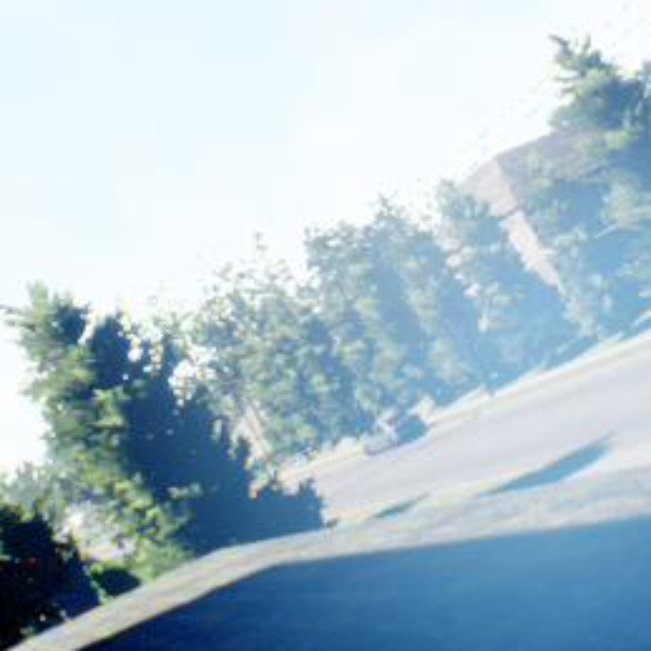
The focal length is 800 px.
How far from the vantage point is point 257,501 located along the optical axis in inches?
817

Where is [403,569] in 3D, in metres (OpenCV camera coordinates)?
(0.51, 1.49, 5.09)

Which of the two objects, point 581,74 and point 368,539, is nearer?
point 368,539

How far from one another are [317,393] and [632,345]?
31546 mm

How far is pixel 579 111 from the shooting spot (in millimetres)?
29733

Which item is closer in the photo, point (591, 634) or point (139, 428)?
point (591, 634)

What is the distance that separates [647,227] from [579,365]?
6809 mm

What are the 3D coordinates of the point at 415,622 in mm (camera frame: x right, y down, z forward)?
(414, 1271, 3576)

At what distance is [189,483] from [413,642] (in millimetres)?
17735

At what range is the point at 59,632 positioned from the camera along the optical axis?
35.2 feet

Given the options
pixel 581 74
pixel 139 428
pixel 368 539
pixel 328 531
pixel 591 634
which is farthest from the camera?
pixel 581 74

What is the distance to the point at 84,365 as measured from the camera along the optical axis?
69.0 ft

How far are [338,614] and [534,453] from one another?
63.6 feet

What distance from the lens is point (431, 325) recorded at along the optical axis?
148 ft

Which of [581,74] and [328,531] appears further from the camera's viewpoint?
[581,74]

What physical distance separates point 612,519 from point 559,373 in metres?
32.0

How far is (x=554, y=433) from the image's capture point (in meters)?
23.8

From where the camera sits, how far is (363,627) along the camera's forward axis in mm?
3919

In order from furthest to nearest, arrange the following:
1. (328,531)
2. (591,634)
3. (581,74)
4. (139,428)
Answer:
(581,74), (139,428), (328,531), (591,634)

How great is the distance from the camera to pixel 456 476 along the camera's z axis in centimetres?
2640

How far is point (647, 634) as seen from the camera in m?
2.24

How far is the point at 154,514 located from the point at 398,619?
18093 mm

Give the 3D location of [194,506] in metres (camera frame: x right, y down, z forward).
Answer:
(-2.84, 4.12, 19.99)
